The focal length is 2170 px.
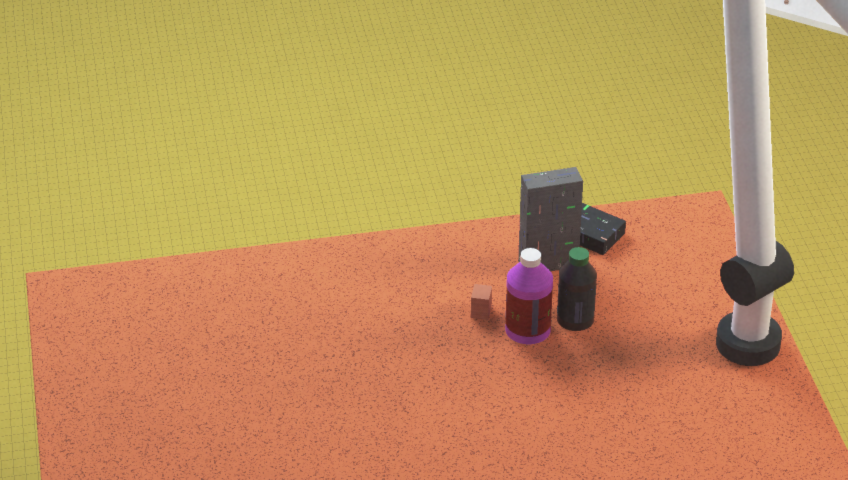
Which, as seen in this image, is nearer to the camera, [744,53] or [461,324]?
[744,53]

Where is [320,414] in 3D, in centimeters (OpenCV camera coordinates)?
(-15.1, 25.5, 317.9)

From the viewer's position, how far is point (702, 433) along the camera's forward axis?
3147mm

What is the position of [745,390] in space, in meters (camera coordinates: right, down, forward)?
(0.476, 0.223, 3.218)

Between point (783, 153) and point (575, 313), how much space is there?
1.589 meters

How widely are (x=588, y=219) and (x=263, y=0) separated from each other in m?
1.943

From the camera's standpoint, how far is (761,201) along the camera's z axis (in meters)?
3.112

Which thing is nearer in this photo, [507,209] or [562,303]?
[562,303]

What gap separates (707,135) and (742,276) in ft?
5.492

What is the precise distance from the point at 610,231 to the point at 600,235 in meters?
0.019

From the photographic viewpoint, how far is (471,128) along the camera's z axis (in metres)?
4.830

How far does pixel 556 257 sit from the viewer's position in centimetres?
341.7

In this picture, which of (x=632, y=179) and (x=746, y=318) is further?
(x=632, y=179)

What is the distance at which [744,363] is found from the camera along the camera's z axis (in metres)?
3.253

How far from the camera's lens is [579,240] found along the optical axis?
11.176 ft

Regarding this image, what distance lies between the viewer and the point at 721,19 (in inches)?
203.68

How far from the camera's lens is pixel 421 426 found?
3159 millimetres
